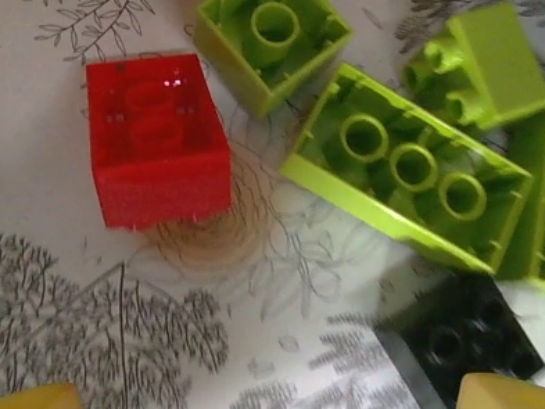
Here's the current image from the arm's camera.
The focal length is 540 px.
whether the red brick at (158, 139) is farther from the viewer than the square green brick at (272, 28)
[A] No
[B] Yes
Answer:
A
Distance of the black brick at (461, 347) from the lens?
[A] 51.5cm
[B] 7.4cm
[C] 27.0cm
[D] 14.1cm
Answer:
D
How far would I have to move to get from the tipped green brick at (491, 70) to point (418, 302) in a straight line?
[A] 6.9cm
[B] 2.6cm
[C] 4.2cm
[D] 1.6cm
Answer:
A
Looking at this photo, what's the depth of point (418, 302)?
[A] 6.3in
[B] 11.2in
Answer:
A
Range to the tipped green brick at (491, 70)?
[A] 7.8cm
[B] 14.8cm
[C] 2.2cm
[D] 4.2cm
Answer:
B
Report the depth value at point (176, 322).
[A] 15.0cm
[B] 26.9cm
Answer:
A
